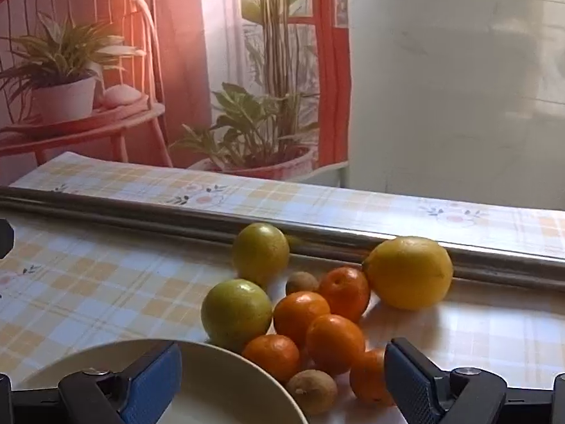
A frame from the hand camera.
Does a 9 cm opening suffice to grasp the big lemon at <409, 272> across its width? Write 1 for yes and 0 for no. 1
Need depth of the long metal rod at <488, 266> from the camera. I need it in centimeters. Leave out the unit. 36.1
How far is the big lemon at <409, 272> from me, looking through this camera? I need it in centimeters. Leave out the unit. 32.9
